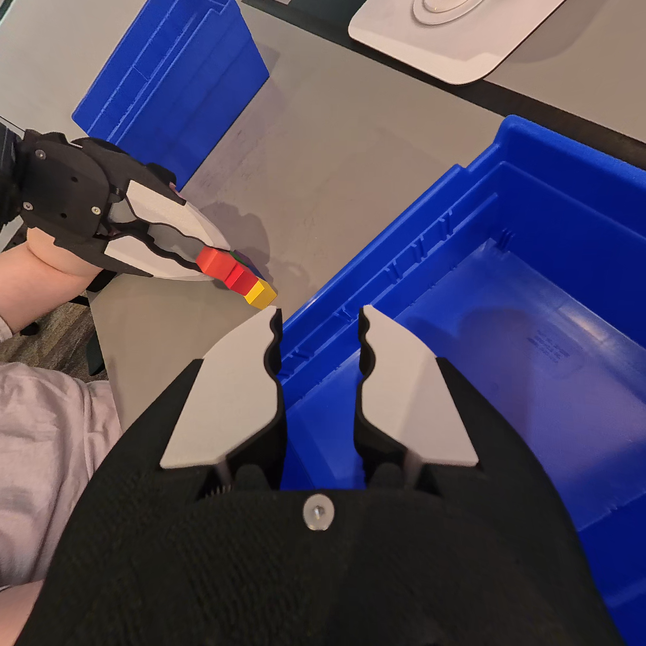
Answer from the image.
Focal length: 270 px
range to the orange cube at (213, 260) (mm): 263
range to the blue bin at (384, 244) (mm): 169
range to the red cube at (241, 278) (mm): 285
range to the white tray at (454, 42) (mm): 286
